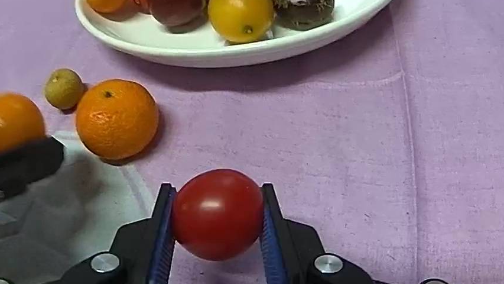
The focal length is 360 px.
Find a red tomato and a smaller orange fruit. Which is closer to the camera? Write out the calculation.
Red tomato: at (217, 210), depth ≈ 10.4 cm
Smaller orange fruit: at (7, 122), depth ≈ 13.2 cm
Depths: 10.4 < 13.2
Closer: red tomato
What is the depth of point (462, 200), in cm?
13.1
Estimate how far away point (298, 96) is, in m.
0.196
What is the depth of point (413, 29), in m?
0.203
